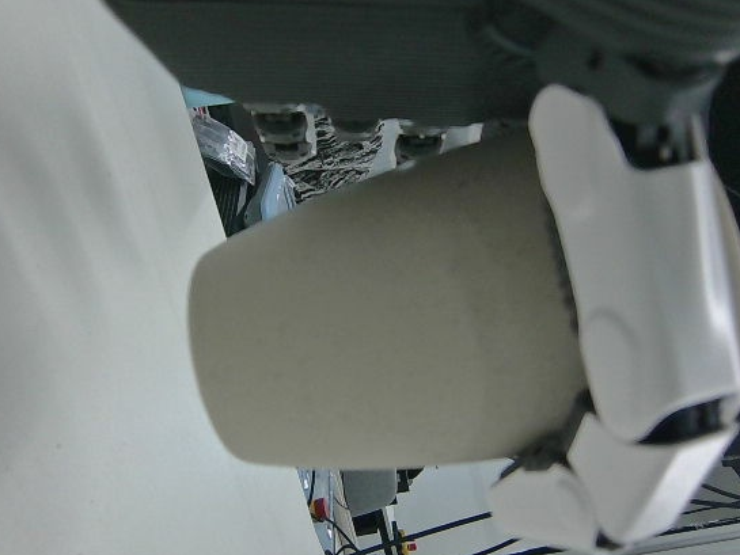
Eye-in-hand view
How far away from the viewer does the cup at 379,350 sit?
a: 10.9 centimetres
b: 17.6 centimetres
a: 10.9 centimetres

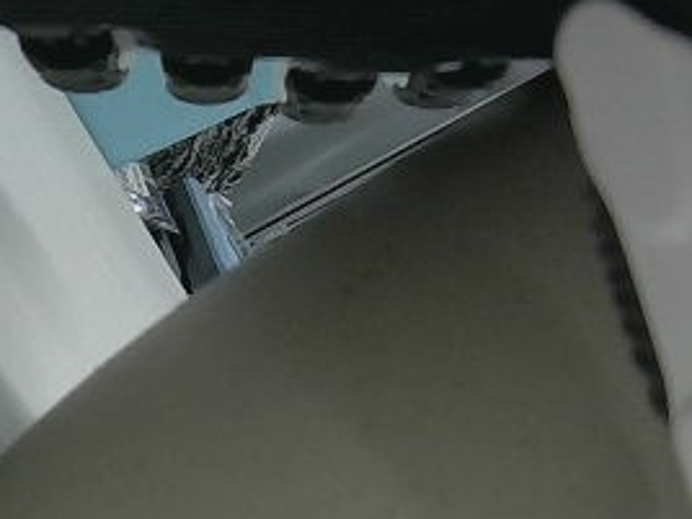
How far away from the viewer does the cup at 331,491 sit?
a: 12.9 centimetres
b: 6.5 centimetres
c: 50.2 centimetres
d: 25.4 centimetres
a: 12.9 centimetres

